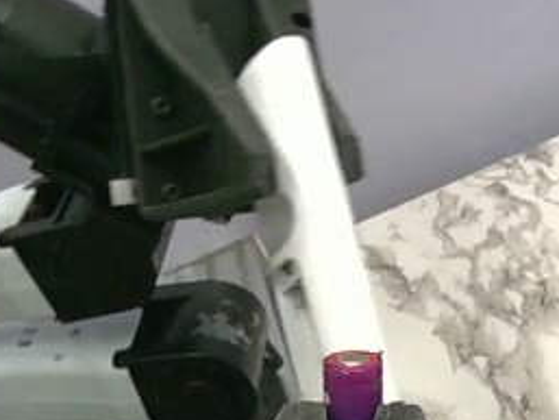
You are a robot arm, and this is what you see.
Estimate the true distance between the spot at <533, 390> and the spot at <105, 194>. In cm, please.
About 29.4 centimetres apart.
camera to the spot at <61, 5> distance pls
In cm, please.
Looks like 38.7 centimetres.
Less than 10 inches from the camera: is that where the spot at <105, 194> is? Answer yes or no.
no
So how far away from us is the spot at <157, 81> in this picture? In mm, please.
Close to 315 millimetres.
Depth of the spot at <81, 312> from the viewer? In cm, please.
44.9 centimetres or so.
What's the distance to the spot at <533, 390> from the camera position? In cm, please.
Its depth is about 52.6 centimetres.
